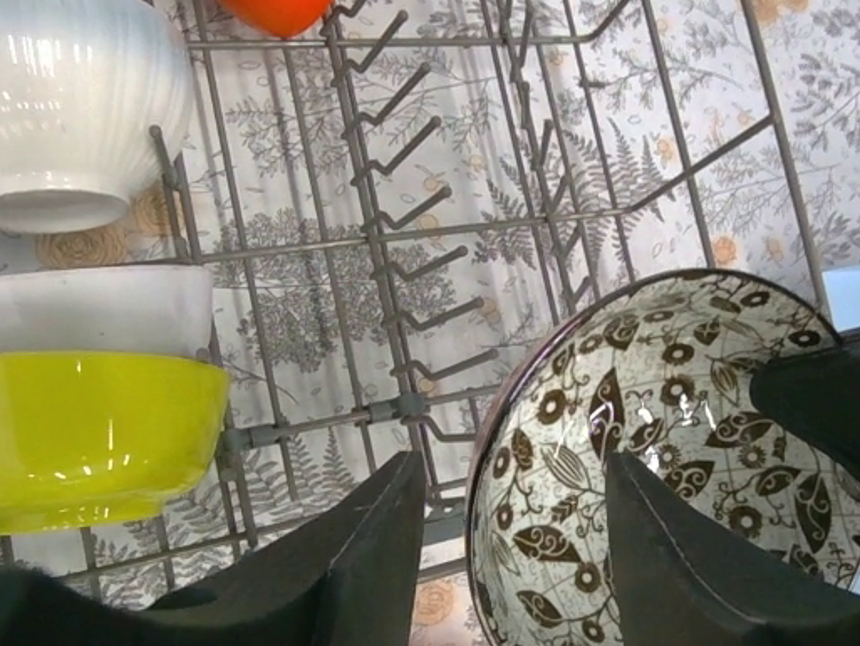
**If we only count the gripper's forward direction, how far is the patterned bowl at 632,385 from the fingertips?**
~4.8 cm

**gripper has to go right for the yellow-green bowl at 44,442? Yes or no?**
No

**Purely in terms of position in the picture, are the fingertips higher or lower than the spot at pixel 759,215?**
Lower

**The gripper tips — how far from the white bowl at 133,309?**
~18.1 cm

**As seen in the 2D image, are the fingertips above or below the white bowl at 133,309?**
Below

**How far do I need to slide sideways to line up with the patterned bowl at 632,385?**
Right by 3.2 cm

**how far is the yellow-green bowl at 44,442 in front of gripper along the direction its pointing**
~4.5 cm

